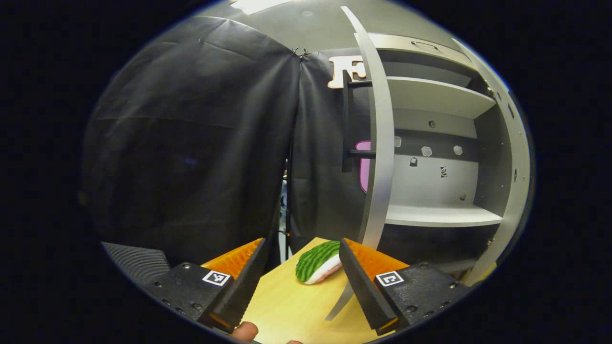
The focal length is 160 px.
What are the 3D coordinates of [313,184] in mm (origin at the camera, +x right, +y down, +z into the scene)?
(44, 59, 773)

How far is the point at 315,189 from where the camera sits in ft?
2.549

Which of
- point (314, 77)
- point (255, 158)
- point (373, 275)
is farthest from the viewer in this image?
point (314, 77)

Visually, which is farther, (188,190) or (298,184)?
(298,184)

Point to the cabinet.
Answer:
(513, 157)

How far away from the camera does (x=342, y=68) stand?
2.058 feet

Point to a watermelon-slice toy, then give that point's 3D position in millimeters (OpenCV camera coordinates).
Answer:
(318, 262), at (43, 333, 429)

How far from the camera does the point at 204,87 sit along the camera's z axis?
1.157 feet

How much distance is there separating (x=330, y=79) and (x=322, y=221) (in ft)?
2.928

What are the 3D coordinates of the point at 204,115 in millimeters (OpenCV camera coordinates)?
(-332, -221, 387)

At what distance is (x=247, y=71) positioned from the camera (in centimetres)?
47.5

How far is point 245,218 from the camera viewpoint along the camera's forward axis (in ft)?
1.880

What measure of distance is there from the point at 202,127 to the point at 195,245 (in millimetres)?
460

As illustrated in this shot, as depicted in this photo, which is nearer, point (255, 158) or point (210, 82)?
point (210, 82)

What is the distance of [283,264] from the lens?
52.6 centimetres

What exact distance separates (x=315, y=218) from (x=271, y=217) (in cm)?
23.9

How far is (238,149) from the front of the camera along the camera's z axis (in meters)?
0.521

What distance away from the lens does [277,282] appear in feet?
1.330

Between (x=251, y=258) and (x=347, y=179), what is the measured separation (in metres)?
0.658
